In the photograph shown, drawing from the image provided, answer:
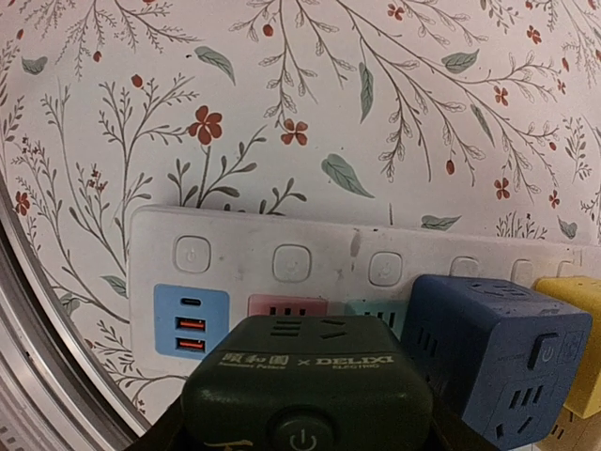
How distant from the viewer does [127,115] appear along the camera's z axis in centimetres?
15.0

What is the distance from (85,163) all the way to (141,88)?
0.170 feet

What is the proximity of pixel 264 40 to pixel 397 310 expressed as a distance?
0.15m

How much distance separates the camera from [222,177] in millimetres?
157

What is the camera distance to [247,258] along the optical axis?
0.428 ft

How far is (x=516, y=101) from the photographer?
17.3 centimetres

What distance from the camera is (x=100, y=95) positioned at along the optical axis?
0.15 m

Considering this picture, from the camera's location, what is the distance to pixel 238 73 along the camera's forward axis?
15.5 cm

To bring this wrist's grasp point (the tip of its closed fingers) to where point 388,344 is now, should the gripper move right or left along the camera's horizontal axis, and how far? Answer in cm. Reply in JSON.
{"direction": "right", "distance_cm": 2.1}

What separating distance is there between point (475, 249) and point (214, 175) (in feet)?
0.45

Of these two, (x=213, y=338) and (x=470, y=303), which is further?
(x=213, y=338)

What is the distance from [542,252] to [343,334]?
140 millimetres

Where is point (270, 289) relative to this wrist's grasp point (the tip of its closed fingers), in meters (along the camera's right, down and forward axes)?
(-0.014, -0.025, 0.039)

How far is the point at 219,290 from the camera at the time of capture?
0.13 m

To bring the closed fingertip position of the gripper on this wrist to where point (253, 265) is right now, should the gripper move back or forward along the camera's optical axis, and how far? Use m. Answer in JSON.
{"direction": "forward", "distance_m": 0.038}

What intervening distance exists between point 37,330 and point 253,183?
17.7 centimetres

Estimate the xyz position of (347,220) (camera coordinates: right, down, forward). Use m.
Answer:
(0.024, -0.002, 0.164)

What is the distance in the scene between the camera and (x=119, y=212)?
15.2 cm

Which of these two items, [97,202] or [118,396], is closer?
[97,202]

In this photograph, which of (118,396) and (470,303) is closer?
(470,303)

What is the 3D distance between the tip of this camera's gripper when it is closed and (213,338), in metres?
0.06

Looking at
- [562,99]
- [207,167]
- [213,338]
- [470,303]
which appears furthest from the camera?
[562,99]

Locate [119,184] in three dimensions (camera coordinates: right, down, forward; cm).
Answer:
(-9.7, -2.1, 15.2)

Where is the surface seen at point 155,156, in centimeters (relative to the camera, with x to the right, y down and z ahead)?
(-7.6, -3.5, 15.3)

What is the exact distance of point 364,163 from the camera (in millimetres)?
164

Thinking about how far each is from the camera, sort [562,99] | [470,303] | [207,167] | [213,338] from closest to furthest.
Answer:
[470,303], [213,338], [207,167], [562,99]

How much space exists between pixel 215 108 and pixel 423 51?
0.13m
